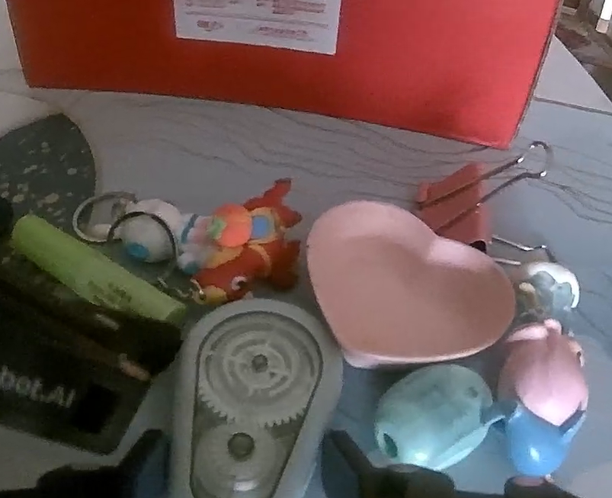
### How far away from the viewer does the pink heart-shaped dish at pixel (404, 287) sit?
Somewhere near 0.183 metres.

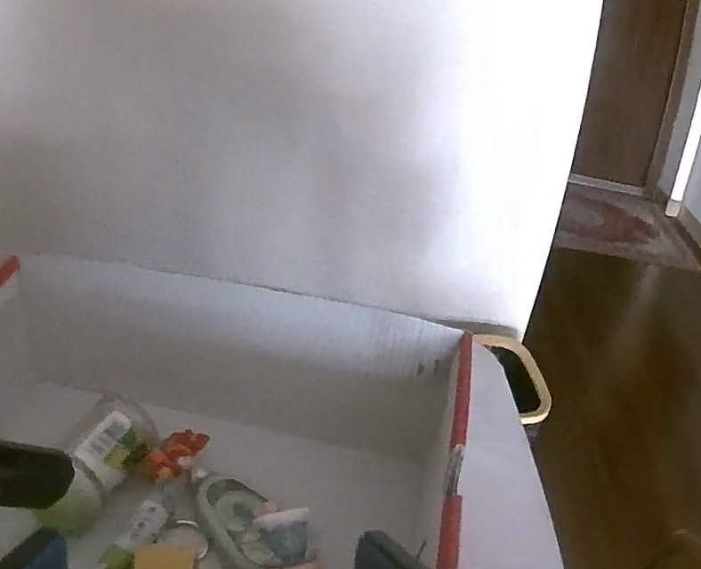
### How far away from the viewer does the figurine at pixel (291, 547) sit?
Somewhere near 0.283 metres.

